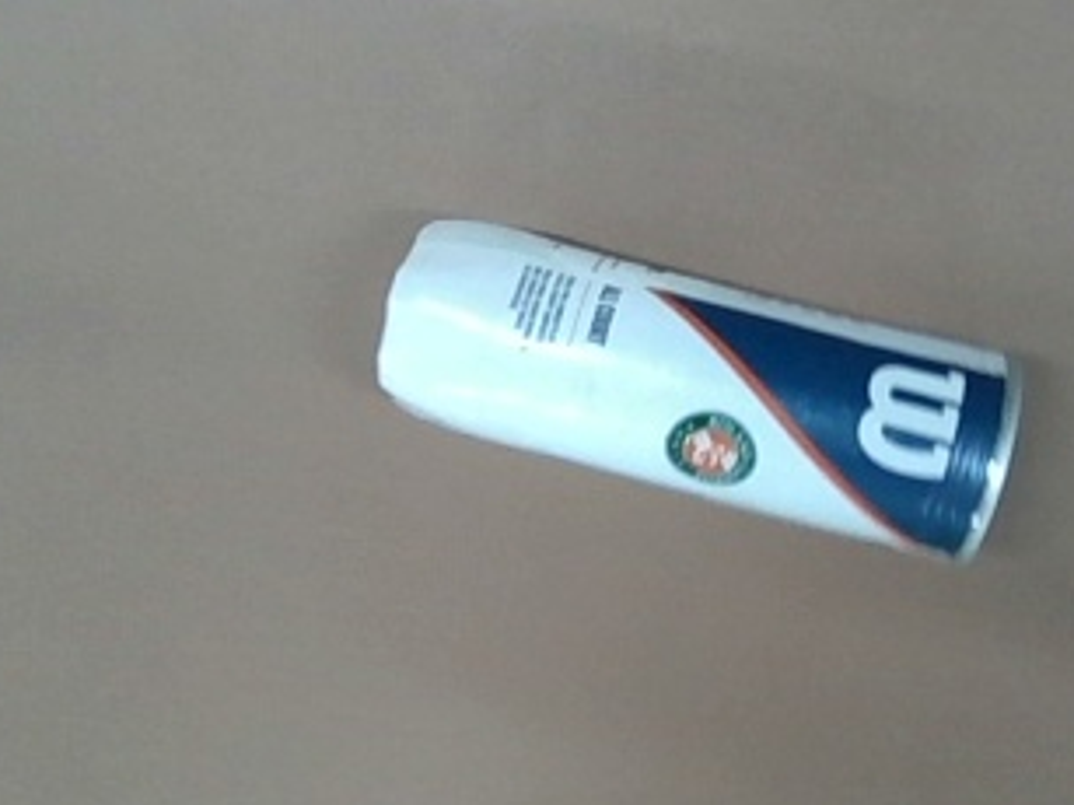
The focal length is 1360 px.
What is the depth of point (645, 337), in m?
0.445
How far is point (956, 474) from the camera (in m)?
0.435
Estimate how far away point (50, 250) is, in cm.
53.2
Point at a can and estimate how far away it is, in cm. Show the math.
Position in the image: (697, 393)
Edge pixels: (388, 307), (1008, 466)
Size in pixels = sqrt((1008 - 388)^2 + (466 - 307)^2) = 640 px
True size ≈ 20.9 cm
Distance from the camera = focal length * true size / size in pixels = 1360 * 20.9 / 640 = 44.4 cm
